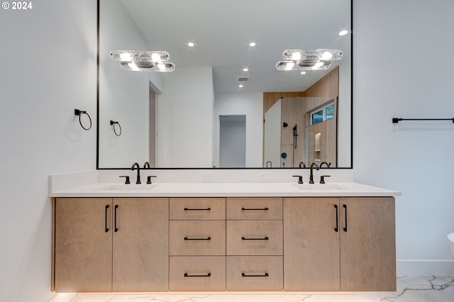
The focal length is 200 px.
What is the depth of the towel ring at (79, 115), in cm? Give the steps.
Edge pixels: (76, 108), (88, 130)
Actual span ≈ 19.8 cm
Span in the image = √((88 - 76)² + (130 - 108)²) = 25 px
Depth = focal length × actual span / span in the image = 200 × 19.8 / 25 = 158.4 cm
